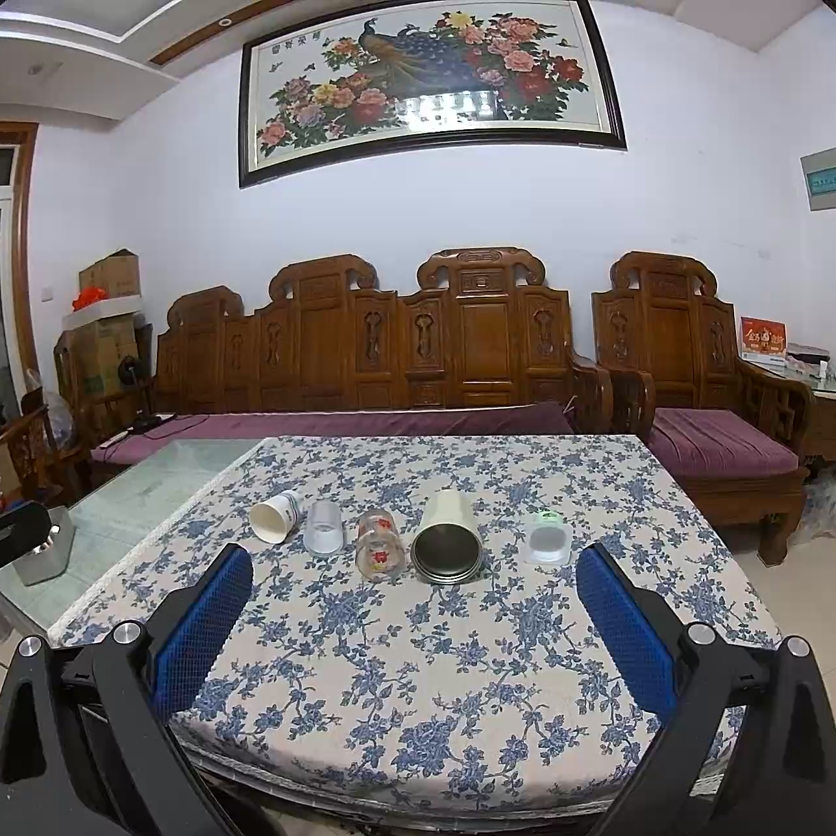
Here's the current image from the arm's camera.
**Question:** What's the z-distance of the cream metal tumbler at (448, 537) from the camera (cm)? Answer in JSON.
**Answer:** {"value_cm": 51.0}

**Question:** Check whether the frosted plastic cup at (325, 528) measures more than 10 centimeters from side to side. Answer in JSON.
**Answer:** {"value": false}

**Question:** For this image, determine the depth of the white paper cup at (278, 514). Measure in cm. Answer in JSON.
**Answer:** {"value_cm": 58.6}

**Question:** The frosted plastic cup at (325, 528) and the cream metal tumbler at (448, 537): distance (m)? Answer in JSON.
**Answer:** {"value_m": 0.193}

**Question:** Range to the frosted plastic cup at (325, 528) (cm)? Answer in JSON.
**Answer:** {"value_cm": 58.5}

